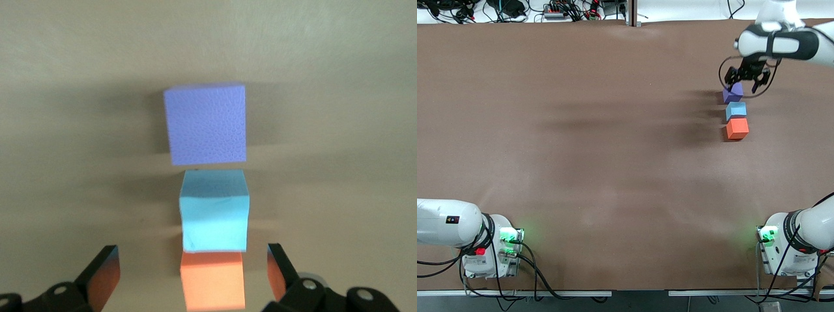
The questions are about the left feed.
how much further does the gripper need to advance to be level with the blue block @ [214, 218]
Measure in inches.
2.2 inches
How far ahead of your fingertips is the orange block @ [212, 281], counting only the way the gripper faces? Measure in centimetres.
7.8 centimetres
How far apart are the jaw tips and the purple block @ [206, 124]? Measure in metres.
0.087 metres
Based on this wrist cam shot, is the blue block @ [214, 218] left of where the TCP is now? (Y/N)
N
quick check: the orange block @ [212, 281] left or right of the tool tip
right
